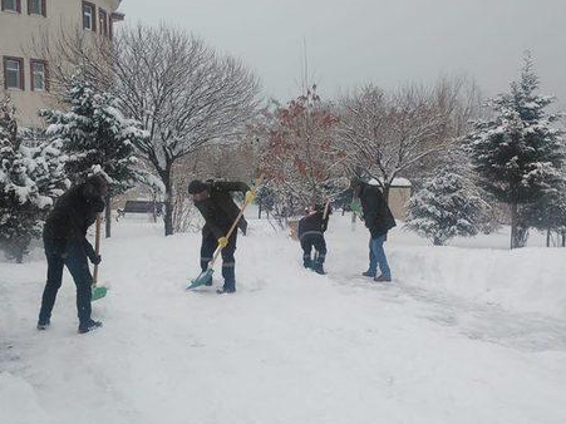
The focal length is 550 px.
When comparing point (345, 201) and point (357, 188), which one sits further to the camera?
point (345, 201)

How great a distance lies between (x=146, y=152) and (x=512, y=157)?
926cm

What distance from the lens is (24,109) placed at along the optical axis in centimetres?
2211

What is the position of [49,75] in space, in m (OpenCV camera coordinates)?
(-7.36, -4.29, 17.21)

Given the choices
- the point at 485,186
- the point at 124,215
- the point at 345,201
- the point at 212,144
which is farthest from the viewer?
the point at 124,215

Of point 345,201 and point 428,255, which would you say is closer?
point 428,255

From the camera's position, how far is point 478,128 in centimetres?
1456

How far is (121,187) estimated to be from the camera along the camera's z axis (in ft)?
41.3

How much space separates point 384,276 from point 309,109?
6.73m

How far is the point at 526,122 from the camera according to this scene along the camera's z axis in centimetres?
1378

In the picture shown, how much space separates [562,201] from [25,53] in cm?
1991

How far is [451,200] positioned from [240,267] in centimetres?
893

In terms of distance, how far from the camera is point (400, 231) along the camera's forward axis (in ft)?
64.6

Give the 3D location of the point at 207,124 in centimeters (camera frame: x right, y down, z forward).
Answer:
(-214, -247, 1560)

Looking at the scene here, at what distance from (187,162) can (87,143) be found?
1040 cm

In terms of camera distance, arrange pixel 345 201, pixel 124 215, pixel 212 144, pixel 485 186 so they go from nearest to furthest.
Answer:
1. pixel 485 186
2. pixel 212 144
3. pixel 345 201
4. pixel 124 215

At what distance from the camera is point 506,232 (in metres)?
24.8

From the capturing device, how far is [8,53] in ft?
70.6

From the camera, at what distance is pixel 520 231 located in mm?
16676

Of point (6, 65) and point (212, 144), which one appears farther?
point (6, 65)

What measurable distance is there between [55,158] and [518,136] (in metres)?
10.7

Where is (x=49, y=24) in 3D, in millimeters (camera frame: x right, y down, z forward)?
(-9437, -7581, 22085)

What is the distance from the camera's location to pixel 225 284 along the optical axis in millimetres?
8015
